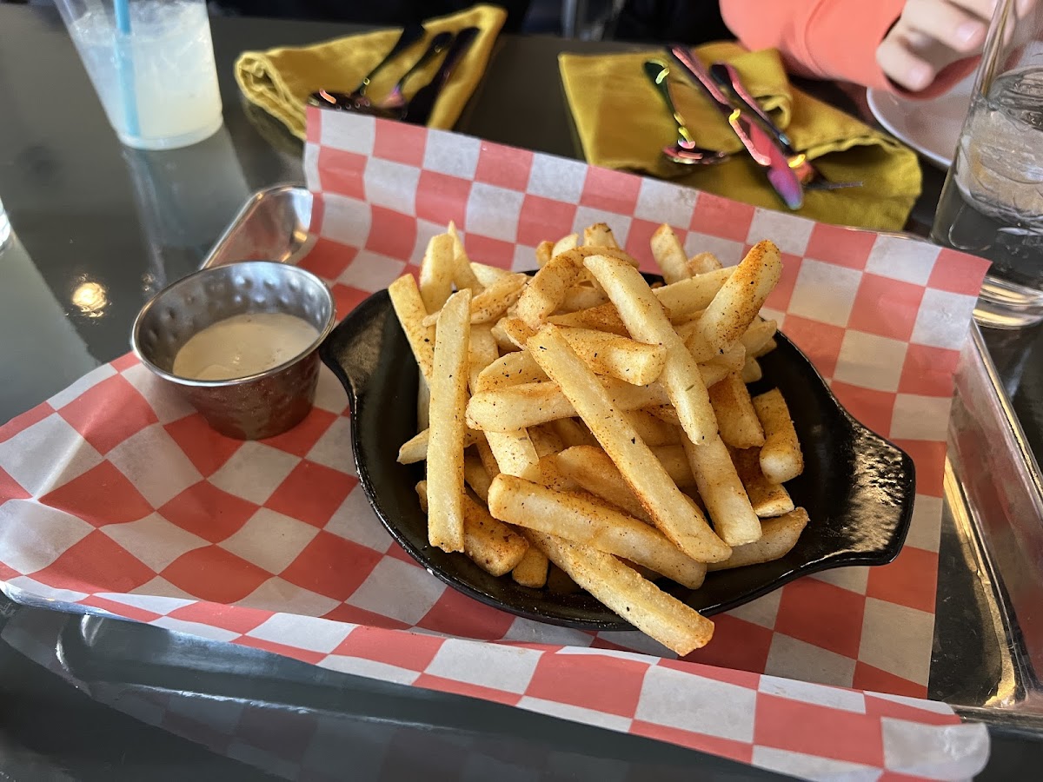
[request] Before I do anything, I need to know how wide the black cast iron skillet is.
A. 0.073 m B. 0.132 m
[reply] B
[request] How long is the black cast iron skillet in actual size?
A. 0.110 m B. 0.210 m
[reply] B
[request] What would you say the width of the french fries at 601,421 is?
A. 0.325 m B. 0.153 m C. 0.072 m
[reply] B
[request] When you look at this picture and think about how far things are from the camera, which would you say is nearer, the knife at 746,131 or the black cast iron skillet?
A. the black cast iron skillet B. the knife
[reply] A
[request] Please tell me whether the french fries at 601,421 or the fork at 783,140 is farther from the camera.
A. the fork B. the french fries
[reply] A
